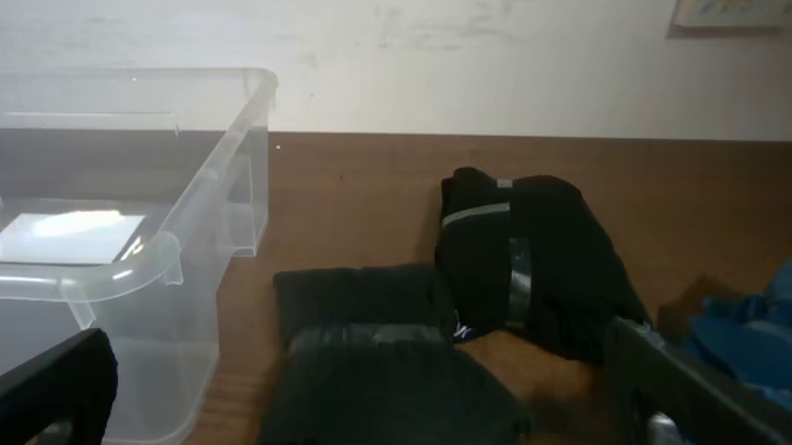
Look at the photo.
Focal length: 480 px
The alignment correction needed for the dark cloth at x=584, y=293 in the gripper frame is 15 cm right and 11 cm down.
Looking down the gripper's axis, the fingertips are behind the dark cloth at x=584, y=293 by 17 cm.
